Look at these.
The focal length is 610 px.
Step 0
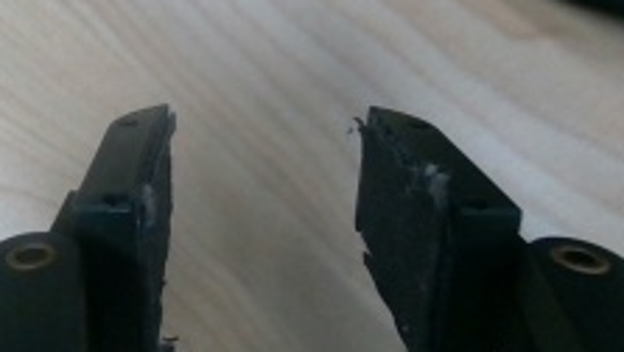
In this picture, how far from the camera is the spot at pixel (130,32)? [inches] Approximately 5.6in
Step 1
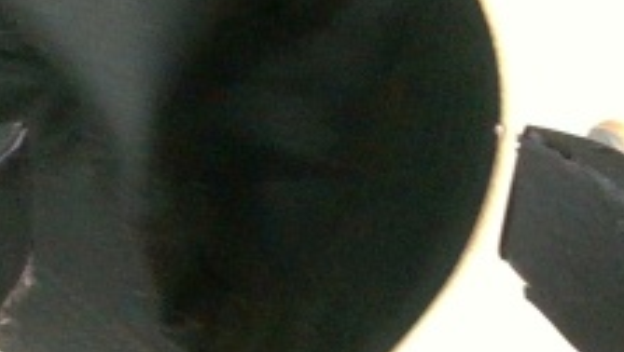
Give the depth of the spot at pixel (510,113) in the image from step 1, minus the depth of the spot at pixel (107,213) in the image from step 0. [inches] 12.9in
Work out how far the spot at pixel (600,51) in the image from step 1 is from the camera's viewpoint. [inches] Approximately 16.5in
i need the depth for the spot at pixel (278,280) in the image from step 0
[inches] Approximately 5.6in
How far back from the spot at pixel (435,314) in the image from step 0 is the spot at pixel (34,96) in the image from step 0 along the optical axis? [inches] Approximately 2.1in
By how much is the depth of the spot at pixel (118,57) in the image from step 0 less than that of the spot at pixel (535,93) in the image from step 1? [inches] 10.4in
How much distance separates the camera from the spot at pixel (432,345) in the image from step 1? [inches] Approximately 14.4in
